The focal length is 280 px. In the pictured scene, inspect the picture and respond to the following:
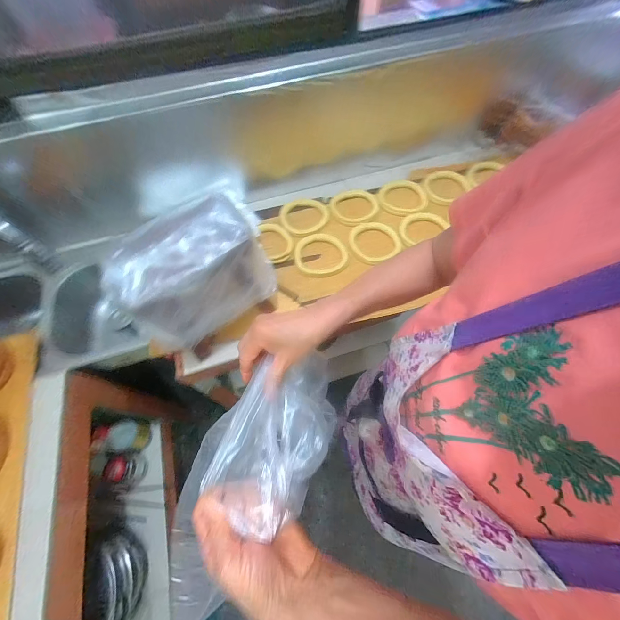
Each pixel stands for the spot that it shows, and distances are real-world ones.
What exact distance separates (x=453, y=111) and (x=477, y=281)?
1.162 m

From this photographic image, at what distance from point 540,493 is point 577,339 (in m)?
0.102

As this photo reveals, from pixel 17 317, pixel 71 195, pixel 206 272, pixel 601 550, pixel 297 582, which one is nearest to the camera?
pixel 601 550

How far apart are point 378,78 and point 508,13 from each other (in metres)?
0.408

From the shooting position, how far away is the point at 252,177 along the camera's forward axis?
37.23 inches

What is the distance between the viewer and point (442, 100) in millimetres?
979

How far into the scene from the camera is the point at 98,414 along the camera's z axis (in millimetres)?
778

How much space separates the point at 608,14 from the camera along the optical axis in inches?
33.10

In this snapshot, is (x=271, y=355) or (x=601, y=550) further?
(x=271, y=355)

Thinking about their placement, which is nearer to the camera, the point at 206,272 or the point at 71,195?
the point at 206,272

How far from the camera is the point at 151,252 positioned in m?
0.498

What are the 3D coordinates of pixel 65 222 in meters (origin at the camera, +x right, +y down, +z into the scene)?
(-0.710, -0.255, 0.804)

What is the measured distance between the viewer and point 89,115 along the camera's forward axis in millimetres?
653

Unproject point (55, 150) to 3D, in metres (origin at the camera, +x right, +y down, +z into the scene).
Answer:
(-0.618, -0.387, 0.673)

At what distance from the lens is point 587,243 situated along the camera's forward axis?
17.5cm

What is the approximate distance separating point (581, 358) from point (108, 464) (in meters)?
1.120

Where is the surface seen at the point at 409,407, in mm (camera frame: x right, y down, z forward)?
(97, 95, 269)

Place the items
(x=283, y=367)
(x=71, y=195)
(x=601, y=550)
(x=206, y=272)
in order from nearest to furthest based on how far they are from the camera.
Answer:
(x=601, y=550), (x=283, y=367), (x=206, y=272), (x=71, y=195)

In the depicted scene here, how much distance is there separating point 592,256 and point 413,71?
0.932 m

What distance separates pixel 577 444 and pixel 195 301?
1.741 ft

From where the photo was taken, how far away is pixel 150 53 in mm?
644

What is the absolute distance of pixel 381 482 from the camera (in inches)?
15.96
